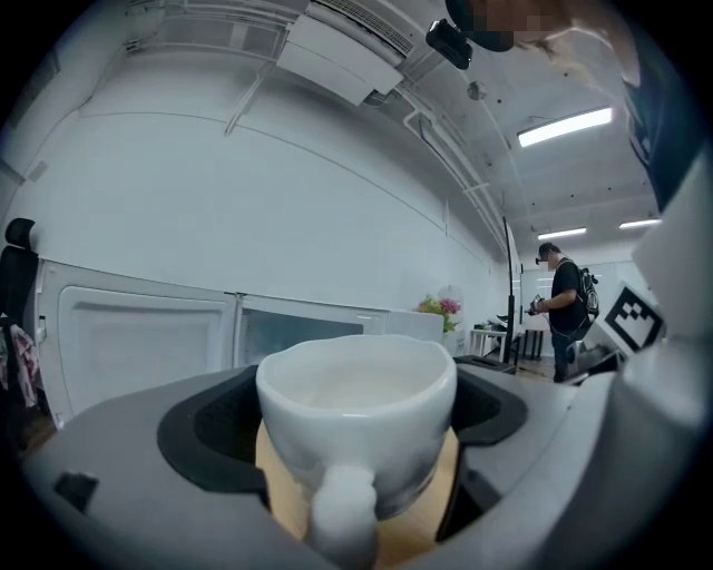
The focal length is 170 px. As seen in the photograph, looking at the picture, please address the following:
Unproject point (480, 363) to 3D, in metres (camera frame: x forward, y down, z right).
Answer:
(0.483, 0.280, 0.442)

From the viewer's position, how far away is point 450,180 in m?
2.50

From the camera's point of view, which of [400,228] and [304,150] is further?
[400,228]

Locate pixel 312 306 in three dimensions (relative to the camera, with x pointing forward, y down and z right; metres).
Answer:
(0.330, 0.045, -0.087)

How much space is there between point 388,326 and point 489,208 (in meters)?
3.49

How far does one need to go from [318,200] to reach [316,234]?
271 millimetres

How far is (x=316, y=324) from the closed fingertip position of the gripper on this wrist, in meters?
0.52

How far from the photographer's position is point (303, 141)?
1108 mm

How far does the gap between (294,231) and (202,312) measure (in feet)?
3.02

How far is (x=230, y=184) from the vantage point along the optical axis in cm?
81.4

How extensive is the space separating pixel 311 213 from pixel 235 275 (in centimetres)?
66.1

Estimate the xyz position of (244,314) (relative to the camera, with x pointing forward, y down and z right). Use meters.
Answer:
(0.359, 0.072, -0.267)

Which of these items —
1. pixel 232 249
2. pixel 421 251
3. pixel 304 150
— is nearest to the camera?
pixel 232 249

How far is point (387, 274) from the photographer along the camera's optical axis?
1.53 metres

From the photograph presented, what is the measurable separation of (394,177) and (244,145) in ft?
4.98

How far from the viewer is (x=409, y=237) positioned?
5.769 ft

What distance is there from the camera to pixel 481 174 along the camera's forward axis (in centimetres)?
187.9

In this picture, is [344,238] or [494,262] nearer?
[344,238]

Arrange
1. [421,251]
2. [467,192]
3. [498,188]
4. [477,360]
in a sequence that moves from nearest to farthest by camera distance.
[477,360], [421,251], [467,192], [498,188]

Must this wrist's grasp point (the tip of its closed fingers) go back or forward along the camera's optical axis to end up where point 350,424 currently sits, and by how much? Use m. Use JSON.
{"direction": "back", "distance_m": 0.058}

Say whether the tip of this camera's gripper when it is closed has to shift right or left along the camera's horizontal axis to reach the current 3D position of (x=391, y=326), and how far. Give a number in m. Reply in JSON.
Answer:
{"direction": "right", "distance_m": 0.054}

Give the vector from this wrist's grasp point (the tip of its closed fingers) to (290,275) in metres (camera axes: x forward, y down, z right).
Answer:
(0.926, -0.111, -0.427)

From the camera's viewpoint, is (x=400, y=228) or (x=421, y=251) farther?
(x=421, y=251)

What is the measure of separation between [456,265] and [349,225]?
195.8 centimetres

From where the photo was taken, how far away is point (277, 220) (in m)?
1.00

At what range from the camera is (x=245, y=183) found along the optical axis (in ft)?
2.86

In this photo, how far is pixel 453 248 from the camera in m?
2.39
